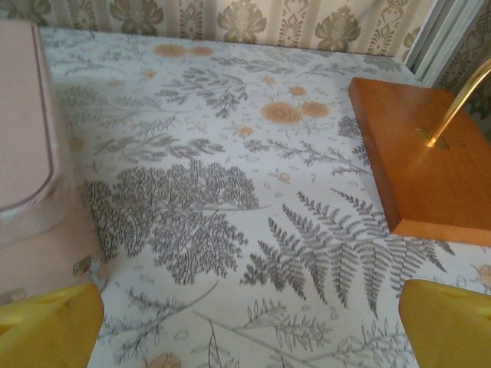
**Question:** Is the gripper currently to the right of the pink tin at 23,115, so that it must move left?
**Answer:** Yep

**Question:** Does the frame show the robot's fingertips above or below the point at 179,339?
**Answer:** Above

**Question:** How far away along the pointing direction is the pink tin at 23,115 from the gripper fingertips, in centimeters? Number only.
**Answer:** 6.6

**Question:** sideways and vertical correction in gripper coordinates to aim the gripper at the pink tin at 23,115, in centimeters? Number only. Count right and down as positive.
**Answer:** (-10.2, -4.3)

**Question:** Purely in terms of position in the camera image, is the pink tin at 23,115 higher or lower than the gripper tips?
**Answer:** Higher

